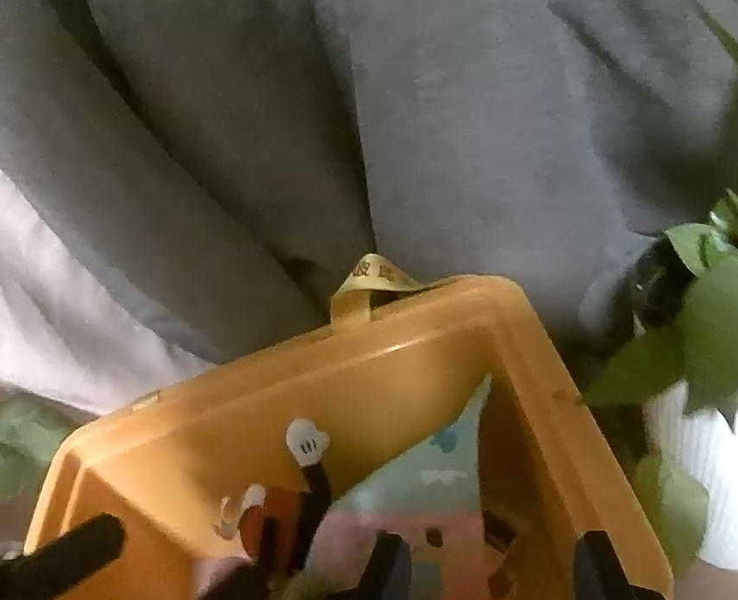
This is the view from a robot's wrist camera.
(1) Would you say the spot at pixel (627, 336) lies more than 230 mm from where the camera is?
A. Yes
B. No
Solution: A. Yes
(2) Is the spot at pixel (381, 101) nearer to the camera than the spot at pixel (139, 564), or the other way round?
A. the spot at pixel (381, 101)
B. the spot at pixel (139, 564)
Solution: A. the spot at pixel (381, 101)
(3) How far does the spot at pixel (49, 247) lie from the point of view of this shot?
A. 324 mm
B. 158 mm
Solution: A. 324 mm
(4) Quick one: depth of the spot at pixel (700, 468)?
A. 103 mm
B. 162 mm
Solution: B. 162 mm
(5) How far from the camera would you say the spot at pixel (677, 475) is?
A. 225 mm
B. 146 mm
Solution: B. 146 mm
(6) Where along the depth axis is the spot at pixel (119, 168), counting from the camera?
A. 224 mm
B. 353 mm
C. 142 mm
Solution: A. 224 mm
